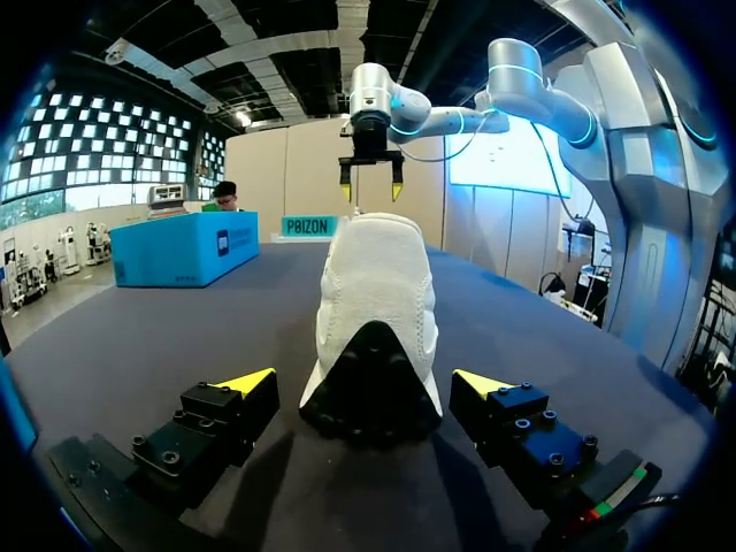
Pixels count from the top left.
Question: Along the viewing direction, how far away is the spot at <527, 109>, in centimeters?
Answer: 31.6 centimeters

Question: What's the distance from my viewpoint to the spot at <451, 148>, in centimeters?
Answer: 177.1 centimeters

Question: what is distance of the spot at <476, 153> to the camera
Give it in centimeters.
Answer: 163.5 centimeters

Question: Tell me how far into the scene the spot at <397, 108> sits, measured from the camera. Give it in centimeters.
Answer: 47.3 centimeters

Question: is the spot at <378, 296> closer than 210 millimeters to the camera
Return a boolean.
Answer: True

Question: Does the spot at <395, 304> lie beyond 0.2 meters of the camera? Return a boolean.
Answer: False

